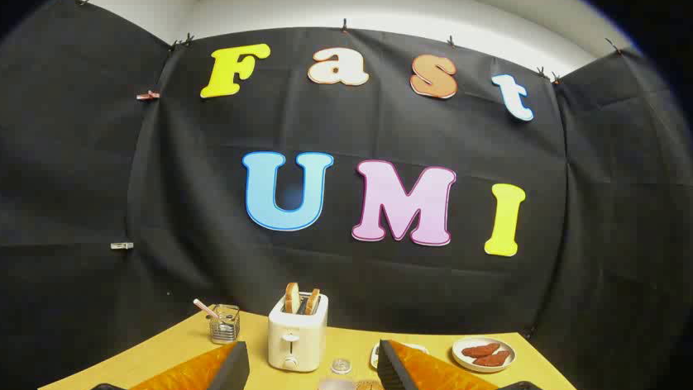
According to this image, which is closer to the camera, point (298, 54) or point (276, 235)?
point (276, 235)

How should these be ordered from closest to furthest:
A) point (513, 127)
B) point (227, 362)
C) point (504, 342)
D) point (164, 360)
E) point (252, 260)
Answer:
1. point (227, 362)
2. point (164, 360)
3. point (504, 342)
4. point (252, 260)
5. point (513, 127)

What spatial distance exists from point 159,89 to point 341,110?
34.91 inches

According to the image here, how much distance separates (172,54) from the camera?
3.315 feet

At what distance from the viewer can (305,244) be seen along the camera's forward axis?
0.891 m

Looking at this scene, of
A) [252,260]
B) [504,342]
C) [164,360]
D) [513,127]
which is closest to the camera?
[164,360]

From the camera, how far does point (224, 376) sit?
0.082 m

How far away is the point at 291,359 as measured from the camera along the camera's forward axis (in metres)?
0.476

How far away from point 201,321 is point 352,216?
64.3 centimetres

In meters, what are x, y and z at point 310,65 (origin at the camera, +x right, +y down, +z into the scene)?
(-0.129, -0.616, 0.989)

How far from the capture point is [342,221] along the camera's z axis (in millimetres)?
902

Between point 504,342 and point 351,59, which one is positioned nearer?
point 504,342

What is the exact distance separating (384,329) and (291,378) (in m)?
0.484

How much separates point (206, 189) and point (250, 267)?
1.195 feet

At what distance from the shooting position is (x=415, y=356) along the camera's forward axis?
109 mm

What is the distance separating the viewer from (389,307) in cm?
86.2

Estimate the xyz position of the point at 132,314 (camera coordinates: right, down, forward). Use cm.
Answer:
(-89.1, 53.8, 76.0)

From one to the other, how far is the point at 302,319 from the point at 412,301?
499 millimetres

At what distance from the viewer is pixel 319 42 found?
1.008m

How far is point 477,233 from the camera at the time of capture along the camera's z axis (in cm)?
90.3

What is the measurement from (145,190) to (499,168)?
1.415 metres

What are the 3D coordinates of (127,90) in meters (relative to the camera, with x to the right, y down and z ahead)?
(-0.904, -0.579, 0.800)

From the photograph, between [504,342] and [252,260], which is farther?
[252,260]
